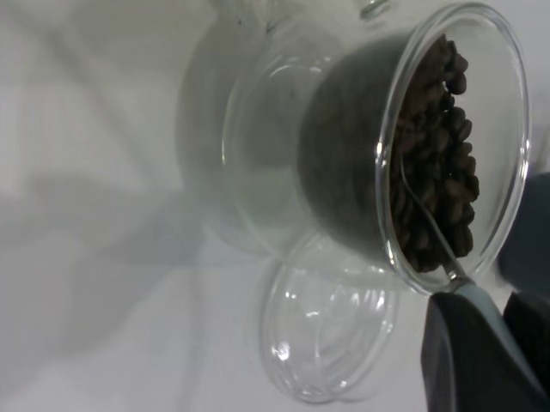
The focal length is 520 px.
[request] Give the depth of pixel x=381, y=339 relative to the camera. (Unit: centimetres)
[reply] About 29.9 cm
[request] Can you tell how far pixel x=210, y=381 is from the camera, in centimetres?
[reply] About 21.9 cm
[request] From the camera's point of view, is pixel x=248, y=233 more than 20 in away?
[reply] No
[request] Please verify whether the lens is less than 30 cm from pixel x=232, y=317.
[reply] Yes
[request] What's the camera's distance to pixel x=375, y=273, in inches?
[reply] About 11.1 in
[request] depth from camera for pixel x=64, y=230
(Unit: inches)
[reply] About 6.6 in
